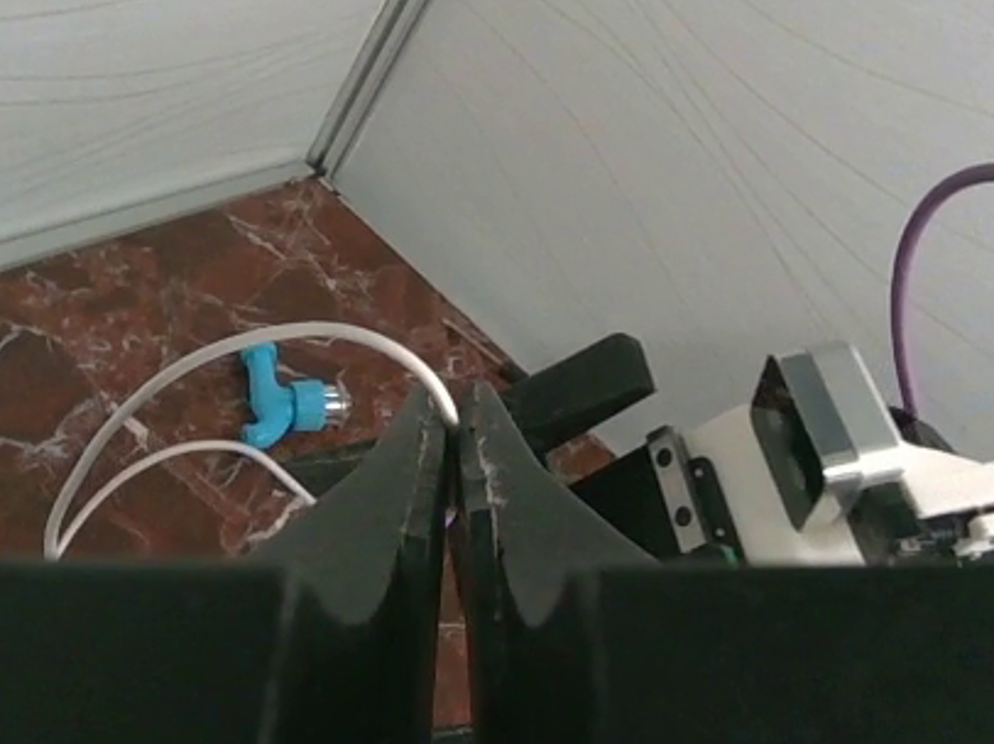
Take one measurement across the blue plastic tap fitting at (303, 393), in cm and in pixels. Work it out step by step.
Actual size ~ 6.6 cm
Endpoints: (249, 395), (340, 393)
Size in the image = sqrt((340 - 249)**2 + (395 - 393)**2) = 91 px
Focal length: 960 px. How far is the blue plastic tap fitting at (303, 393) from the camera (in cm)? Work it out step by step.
Distance from the camera = focal length * actual size / size in the image = 960 * 6.6 / 91 = 69.6 cm
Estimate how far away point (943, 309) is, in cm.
77.0
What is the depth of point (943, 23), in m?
0.71
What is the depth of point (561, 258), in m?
0.94
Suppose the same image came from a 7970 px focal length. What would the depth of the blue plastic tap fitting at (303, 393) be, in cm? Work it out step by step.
Distance from the camera = focal length * actual size / size in the image = 7970 * 6.6 / 91 = 578.0 cm
